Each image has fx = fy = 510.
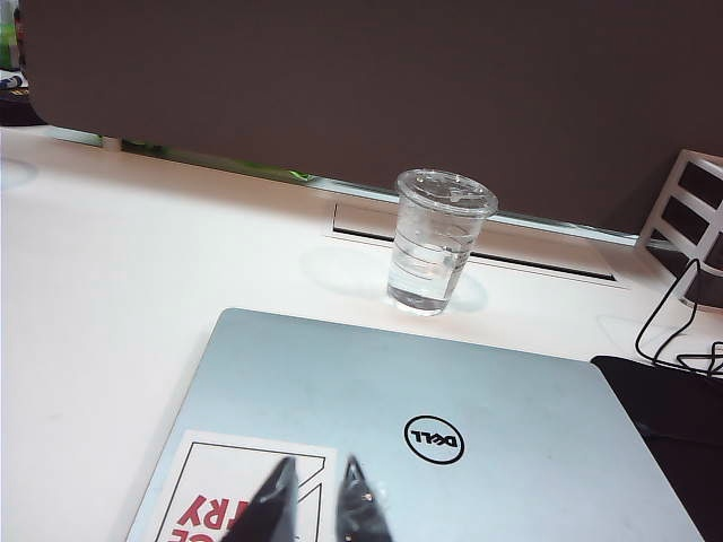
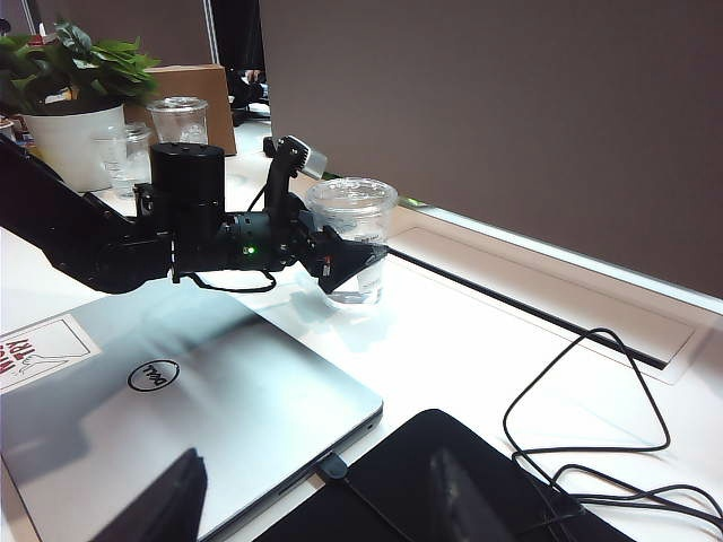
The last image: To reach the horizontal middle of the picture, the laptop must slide right.
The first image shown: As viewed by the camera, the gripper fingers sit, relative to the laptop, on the left.
